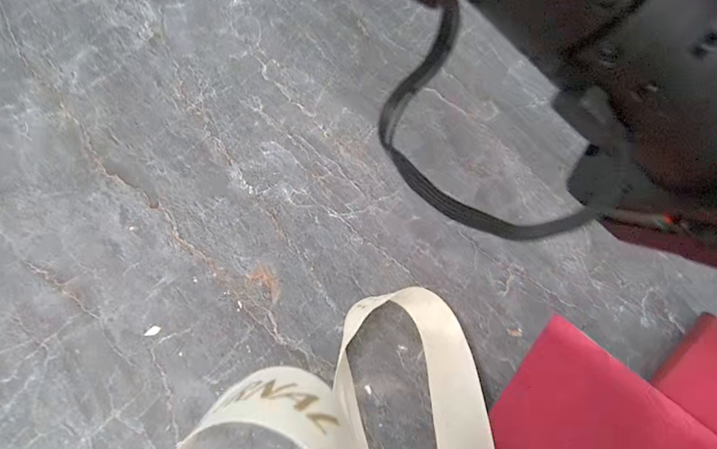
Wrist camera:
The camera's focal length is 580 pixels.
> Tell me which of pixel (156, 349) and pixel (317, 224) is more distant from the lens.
pixel (317, 224)
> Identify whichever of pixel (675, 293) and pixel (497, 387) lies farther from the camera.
pixel (675, 293)
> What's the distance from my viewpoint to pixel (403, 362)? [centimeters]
30.2
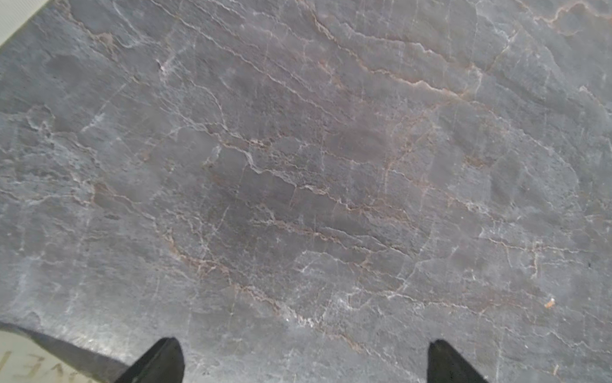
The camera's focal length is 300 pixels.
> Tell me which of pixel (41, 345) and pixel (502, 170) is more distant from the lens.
pixel (502, 170)
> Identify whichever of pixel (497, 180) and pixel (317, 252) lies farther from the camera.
pixel (497, 180)
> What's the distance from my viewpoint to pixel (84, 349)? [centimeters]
13.1
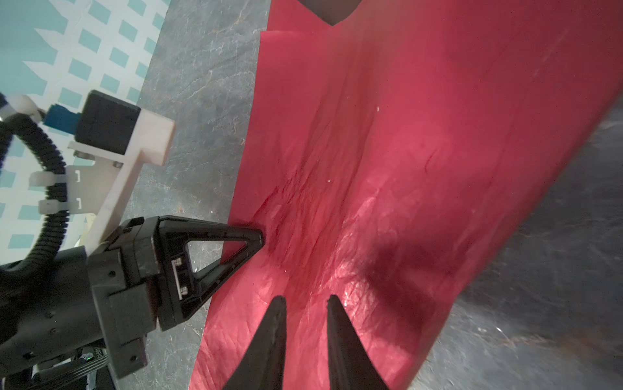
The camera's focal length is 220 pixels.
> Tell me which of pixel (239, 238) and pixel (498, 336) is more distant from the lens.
pixel (239, 238)
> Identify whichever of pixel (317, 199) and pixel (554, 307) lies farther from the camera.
pixel (317, 199)
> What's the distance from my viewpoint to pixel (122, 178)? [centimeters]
13.4
